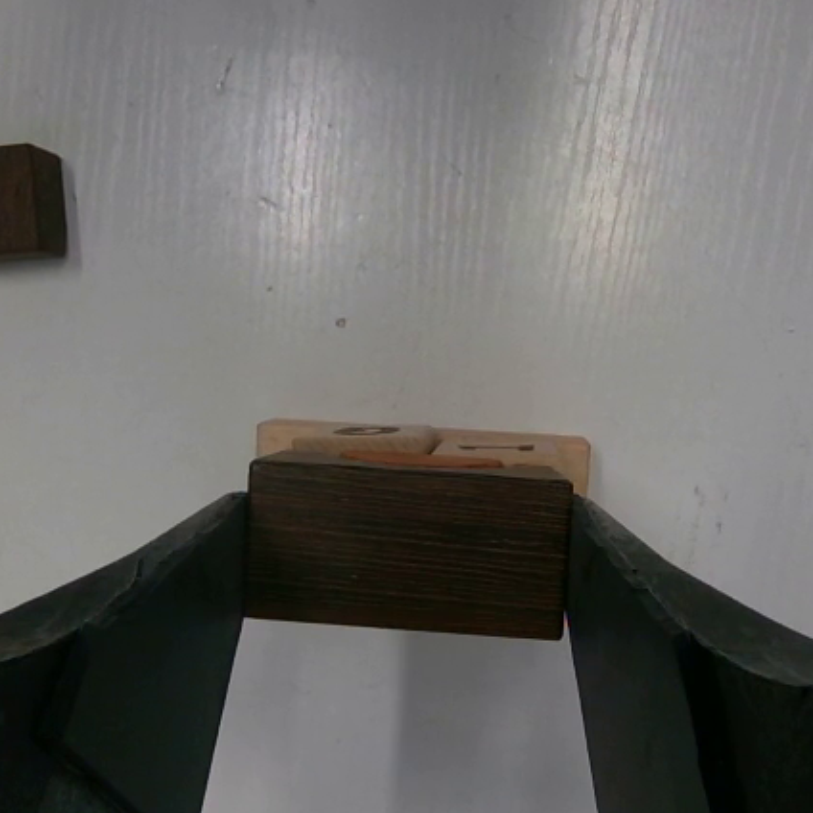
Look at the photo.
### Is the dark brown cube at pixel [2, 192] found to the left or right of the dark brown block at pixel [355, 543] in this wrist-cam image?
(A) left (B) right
A

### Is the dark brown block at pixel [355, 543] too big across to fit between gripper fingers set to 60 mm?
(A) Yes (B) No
B

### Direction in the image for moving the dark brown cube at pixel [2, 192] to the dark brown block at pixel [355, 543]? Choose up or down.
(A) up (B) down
B

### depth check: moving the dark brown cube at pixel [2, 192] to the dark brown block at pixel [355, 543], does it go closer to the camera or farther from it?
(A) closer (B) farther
A

